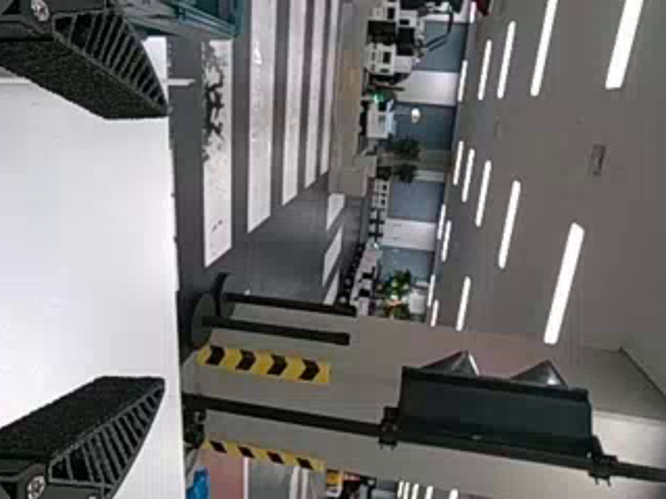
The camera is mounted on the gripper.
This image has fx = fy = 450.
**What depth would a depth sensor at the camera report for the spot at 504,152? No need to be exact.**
about 729 cm

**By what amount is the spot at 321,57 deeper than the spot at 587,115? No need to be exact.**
about 101 cm

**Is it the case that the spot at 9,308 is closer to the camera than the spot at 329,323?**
yes

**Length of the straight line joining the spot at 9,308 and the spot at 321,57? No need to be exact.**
about 524 cm

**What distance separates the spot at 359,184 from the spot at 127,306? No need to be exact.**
about 644 cm

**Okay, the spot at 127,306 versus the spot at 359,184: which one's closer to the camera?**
the spot at 127,306

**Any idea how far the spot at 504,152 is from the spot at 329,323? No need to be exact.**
about 531 cm

